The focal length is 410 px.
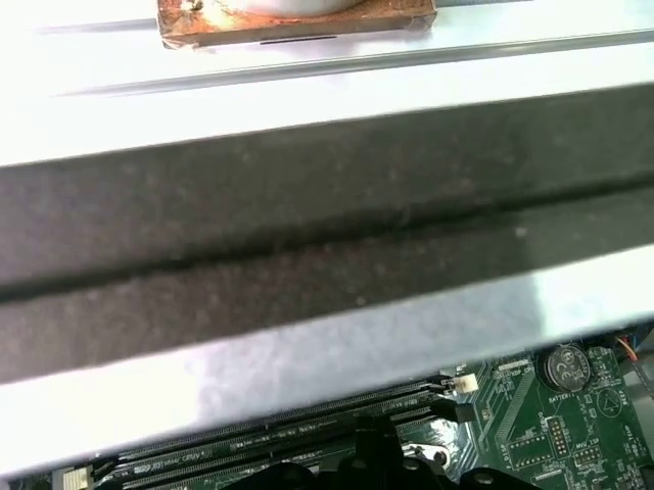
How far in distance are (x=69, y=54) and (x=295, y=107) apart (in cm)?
12.1

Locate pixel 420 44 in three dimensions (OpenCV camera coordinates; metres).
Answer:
(0.055, -0.122, 0.238)

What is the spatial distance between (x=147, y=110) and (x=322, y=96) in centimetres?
9.2

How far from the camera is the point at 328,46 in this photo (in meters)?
0.230

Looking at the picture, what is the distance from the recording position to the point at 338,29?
0.229 metres

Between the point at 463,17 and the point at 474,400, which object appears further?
the point at 463,17

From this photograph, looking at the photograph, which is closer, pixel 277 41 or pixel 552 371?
pixel 552 371

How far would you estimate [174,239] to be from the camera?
0.024 m

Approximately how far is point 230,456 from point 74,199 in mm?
158

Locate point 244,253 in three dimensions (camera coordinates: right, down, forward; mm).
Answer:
(-5, 0, 26)

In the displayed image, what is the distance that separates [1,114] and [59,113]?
2.6 cm

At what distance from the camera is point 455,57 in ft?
0.784

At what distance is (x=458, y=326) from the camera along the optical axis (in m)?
0.028

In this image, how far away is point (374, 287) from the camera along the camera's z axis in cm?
2.8

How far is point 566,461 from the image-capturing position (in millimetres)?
173

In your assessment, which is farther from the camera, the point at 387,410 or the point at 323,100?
the point at 323,100

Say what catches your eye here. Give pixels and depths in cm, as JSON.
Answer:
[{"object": "case wall", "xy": [308, 246], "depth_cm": 2.7}]

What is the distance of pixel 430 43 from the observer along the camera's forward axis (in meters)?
0.239
